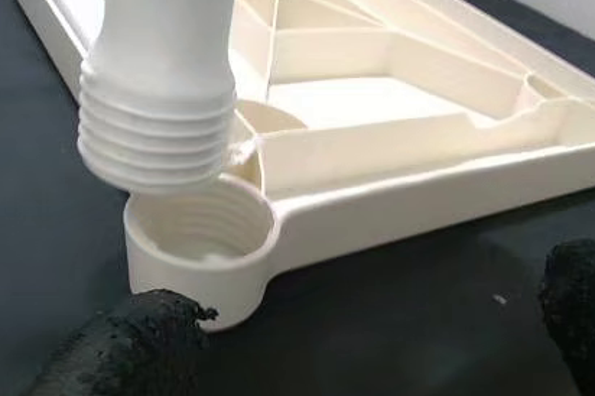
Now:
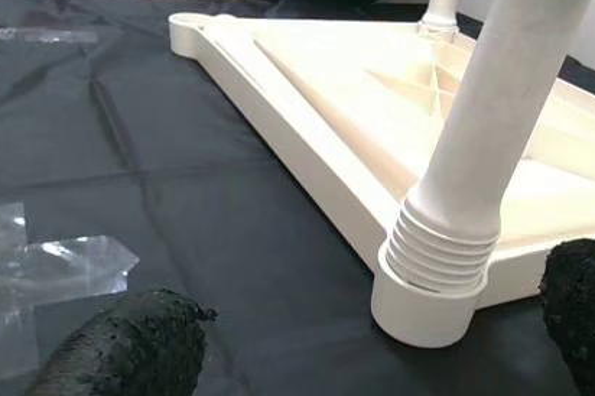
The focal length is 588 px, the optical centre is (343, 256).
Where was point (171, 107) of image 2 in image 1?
out of view
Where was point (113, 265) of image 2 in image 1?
out of view
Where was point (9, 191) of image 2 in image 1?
out of view
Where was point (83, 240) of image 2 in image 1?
out of view
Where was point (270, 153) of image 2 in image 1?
[56, 68]
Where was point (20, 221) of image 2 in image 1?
out of view
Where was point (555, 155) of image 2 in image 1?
[417, 74]
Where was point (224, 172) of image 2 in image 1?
out of view
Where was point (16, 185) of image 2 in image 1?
out of view
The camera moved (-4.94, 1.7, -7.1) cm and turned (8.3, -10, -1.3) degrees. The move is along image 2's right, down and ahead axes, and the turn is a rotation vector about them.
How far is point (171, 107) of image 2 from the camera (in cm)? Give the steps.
In image 1: out of view, so can't triangulate
Depth by eye ~ 50.9 cm
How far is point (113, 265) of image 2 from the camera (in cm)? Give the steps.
In image 1: out of view, so can't triangulate
Depth by eye ~ 31.8 cm
